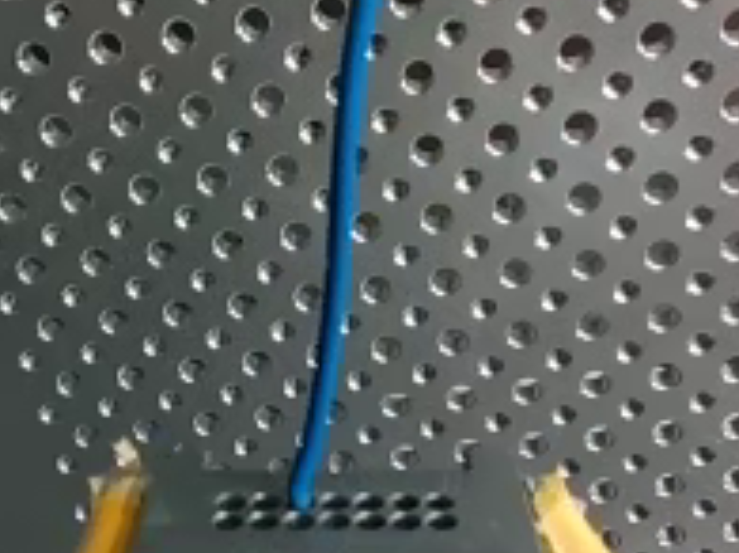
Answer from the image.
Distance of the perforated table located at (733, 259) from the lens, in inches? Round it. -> Approximately 13 inches.
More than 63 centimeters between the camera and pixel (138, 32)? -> No.
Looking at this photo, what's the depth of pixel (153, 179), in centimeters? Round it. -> Approximately 32 centimeters.
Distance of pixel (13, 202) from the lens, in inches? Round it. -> Approximately 13 inches.
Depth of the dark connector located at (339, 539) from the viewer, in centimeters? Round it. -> Approximately 11 centimeters.
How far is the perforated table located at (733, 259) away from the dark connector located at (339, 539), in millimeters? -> Approximately 238 millimeters.
